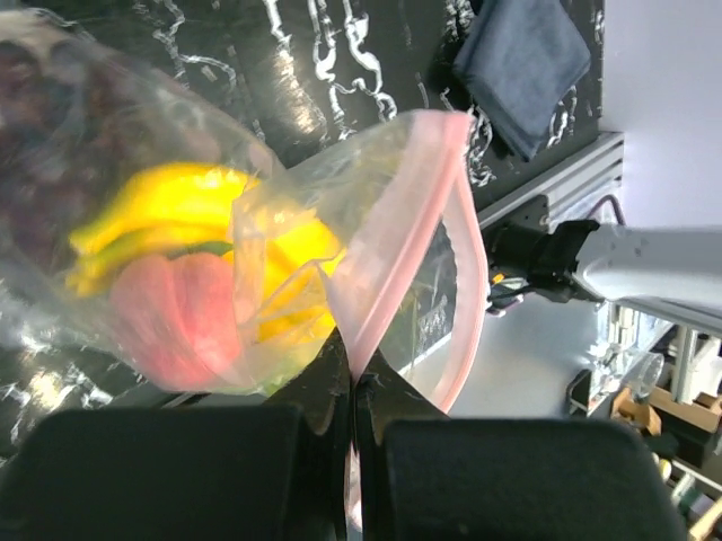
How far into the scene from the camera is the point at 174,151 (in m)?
0.318

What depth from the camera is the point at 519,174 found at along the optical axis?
575mm

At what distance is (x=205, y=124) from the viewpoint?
1.072 feet

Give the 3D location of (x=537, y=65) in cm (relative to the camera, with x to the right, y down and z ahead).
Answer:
(19.7, -23.6, 49.2)

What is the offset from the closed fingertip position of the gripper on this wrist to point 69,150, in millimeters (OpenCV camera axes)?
(-187, -99, 131)

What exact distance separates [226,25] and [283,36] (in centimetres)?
4.6

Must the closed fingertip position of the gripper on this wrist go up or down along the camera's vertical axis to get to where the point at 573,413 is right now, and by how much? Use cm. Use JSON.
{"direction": "down", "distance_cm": 25.6}

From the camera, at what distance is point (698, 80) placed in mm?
581

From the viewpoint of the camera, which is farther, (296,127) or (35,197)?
(296,127)

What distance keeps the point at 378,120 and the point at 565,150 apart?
351 mm

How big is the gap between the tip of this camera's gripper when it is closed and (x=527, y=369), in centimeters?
64.9

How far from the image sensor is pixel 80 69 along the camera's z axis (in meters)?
0.275

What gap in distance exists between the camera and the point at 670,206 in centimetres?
69.3

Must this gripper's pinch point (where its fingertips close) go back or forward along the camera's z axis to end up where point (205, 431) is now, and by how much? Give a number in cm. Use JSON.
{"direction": "back", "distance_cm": 11.6}

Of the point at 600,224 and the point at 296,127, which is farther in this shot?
the point at 600,224

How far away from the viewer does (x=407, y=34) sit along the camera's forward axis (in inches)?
16.08

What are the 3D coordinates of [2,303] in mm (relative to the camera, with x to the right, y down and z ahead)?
(-237, 19, 286)

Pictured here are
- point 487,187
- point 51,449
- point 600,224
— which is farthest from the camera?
point 487,187

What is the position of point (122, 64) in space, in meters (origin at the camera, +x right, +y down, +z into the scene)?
(-0.159, -0.139, 0.287)

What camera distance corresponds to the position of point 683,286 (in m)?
0.343

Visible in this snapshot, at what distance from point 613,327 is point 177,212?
892 millimetres

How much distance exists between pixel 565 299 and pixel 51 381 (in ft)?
1.550

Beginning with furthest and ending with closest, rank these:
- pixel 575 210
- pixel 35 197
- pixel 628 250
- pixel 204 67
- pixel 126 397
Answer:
pixel 575 210 > pixel 628 250 > pixel 126 397 > pixel 204 67 > pixel 35 197

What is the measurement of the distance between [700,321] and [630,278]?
1.482ft

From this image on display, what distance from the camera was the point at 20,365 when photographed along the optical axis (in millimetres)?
302

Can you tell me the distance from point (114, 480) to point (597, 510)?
1.35 inches

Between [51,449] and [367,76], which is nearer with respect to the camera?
[51,449]
